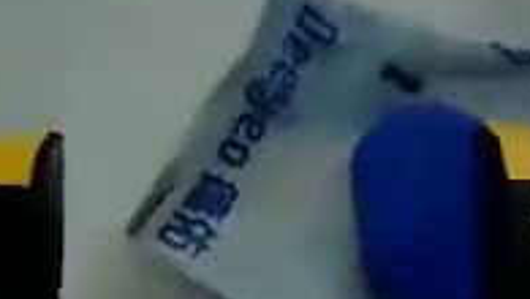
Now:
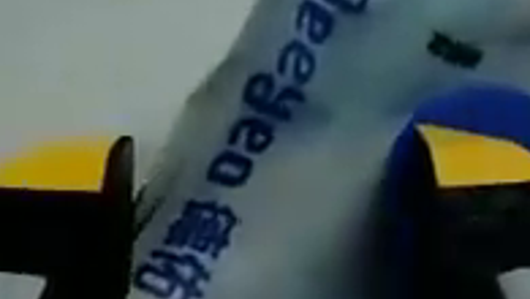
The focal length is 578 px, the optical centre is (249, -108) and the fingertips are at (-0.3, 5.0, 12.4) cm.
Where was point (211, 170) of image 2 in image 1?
[220, 152]
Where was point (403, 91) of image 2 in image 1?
[361, 106]
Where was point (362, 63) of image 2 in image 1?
[330, 84]
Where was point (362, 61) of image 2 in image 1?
[330, 82]
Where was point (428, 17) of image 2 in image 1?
[382, 53]
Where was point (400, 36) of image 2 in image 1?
[360, 66]
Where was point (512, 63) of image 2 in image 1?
[448, 90]
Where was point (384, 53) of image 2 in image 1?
[347, 77]
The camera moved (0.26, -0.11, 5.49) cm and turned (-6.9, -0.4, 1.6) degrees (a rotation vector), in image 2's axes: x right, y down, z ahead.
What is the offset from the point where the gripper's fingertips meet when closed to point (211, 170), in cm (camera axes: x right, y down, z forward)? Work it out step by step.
In image 1: (220, 152)
Lens distortion: large, but it has little effect on this depth
With the camera's turn undone = (220, 152) rotated by (6.9, 0.4, -1.6) degrees = (231, 73)
Shift in y = 73 - 170 = -97 px
Pixels from centre = 73 - (-108) = 181 px
Depth = (focal length × move down - pixels from centre × move ahead) / shift = (578 × (-0.11) - 181 × 5.49) / (-97) = (-63.58 - 993.69) / (-97) = -1057.27 / (-97) = 10.9 cm
Right of the camera ≈ -0.8 cm
Down from the camera ≈ 5.7 cm
Offset = (right, down, depth) - fingertips = (-0.8, 5.7, 10.9) - (-0.3, 5.0, 12.4) = (-0.5, 0.7, -1.5) cm
Is that point where the fingertips would close? yes
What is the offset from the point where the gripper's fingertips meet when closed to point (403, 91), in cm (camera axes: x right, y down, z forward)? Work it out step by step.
In image 1: (361, 106)
Lens distortion: large, but it has little effect on this depth
With the camera's turn undone = (361, 106) rotated by (6.9, 0.4, -1.6) degrees = (366, 27)
Shift in y = 27 - 91 = -64 px
Pixels from centre = 27 - (-108) = 135 px
Depth = (focal length × move down - pixels from centre × move ahead) / shift = (578 × (-0.11) - 135 × 5.49) / (-64) = (-63.58 - 741.15) / (-64) = -804.73 / (-64) = 12.6 cm
Right of the camera ≈ 3.6 cm
Down from the camera ≈ 4.6 cm
Offset = (right, down, depth) - fingertips = (3.6, 4.6, 12.6) - (-0.3, 5.0, 12.4) = (3.9, -0.4, 0.2) cm
Is that point where the fingertips would close? maybe
